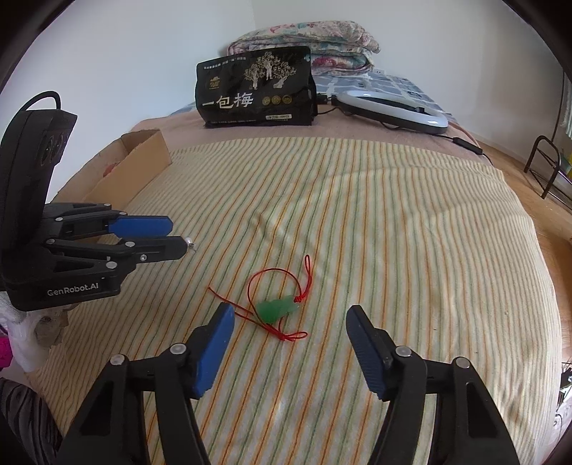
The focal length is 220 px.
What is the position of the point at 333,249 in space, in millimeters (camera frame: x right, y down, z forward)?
(36, 1, 169)

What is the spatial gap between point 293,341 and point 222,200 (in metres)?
0.159

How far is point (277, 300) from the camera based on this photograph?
0.486ft

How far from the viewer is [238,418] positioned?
102 millimetres

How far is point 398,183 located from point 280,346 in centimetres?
20.2

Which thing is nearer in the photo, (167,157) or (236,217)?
(236,217)

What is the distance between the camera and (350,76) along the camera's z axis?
0.790m

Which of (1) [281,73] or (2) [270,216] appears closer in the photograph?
(2) [270,216]

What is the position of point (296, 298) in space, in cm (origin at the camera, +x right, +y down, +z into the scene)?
(0.7, 3.4, 14.8)

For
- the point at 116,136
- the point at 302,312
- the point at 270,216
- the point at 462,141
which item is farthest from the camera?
the point at 116,136

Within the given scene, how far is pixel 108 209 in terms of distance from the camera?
5.57 inches

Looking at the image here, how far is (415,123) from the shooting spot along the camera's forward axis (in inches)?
11.37

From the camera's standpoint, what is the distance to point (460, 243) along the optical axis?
0.519 feet

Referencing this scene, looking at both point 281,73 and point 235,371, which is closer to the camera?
point 235,371

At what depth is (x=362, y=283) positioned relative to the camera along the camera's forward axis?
0.150 metres

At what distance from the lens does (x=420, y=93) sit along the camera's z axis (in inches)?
25.54

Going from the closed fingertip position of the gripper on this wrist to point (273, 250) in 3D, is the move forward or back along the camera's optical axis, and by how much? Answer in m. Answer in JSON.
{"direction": "forward", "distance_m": 0.046}

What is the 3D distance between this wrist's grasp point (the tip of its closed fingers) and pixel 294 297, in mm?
20

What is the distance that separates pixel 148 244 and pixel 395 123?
1.297ft

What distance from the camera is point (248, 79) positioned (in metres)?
0.307

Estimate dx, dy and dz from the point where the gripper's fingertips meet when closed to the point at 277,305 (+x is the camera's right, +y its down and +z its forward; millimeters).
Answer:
(-7, 2, 16)

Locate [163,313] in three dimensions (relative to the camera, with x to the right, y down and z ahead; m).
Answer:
(-0.098, 0.051, 0.150)

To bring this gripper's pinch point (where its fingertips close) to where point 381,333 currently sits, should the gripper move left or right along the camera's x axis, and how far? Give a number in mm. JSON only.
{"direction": "right", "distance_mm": 39}

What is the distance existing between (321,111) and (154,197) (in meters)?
0.354

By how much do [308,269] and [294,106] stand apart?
0.982ft

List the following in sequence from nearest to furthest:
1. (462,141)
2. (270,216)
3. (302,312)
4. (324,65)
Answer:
(302,312)
(270,216)
(462,141)
(324,65)

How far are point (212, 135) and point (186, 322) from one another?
0.347m
